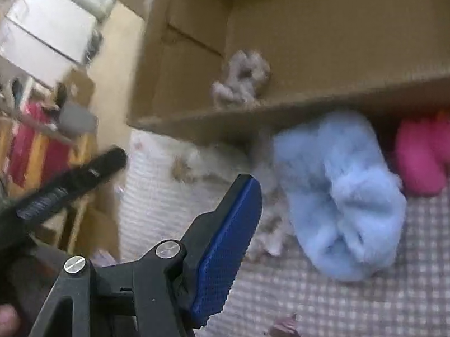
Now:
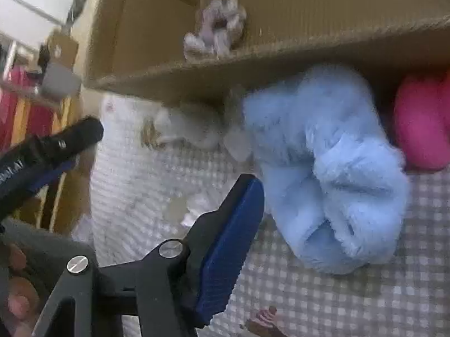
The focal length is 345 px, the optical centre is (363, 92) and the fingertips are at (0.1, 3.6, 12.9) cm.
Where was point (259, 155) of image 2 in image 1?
[286, 185]
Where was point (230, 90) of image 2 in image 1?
[258, 132]
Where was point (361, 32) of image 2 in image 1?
[366, 83]
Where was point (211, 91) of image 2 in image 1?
[240, 134]
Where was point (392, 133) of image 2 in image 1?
[393, 164]
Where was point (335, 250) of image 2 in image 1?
[348, 258]
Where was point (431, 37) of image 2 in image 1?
[418, 87]
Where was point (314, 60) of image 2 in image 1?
[329, 107]
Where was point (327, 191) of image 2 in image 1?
[341, 209]
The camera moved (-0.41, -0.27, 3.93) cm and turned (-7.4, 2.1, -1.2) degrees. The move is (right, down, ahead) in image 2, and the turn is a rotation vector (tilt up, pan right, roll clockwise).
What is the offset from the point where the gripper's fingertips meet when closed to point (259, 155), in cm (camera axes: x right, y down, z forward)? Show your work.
In image 1: (286, 185)
Lens distortion: too large to triangulate
Depth ≈ 15.8 cm
Right of the camera ≈ -5.0 cm
Down from the camera ≈ 3.0 cm
Offset = (right, down, depth) - fingertips = (-5.0, 3.0, 15.8) - (0.1, 3.6, 12.9) = (-5.1, -0.6, 2.9) cm
Would closing now pinch that exact spot? no
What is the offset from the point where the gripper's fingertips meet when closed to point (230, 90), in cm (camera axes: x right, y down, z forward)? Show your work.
In image 1: (258, 132)
Lens distortion: too large to triangulate
Depth ≈ 19.5 cm
Right of the camera ≈ -8.0 cm
Down from the camera ≈ -0.1 cm
Offset = (right, down, depth) - fingertips = (-8.0, -0.1, 19.5) - (0.1, 3.6, 12.9) = (-8.1, -3.7, 6.6) cm
Would closing now pinch that exact spot? no
